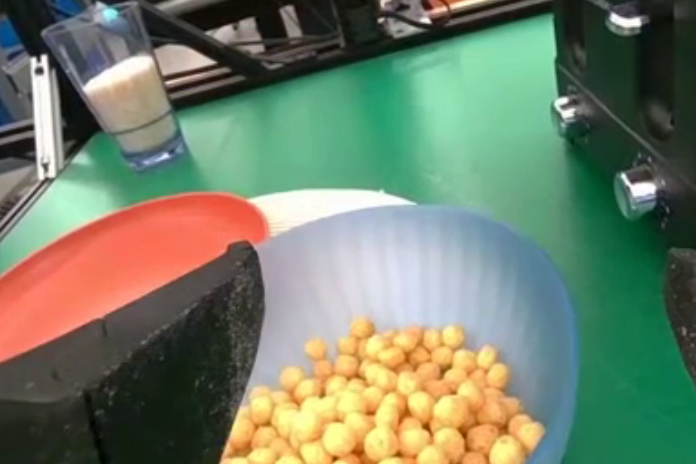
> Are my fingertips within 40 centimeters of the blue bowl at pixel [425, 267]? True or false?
True
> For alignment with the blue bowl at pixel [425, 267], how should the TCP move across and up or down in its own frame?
Left 0.1 centimeters; down 8.3 centimeters
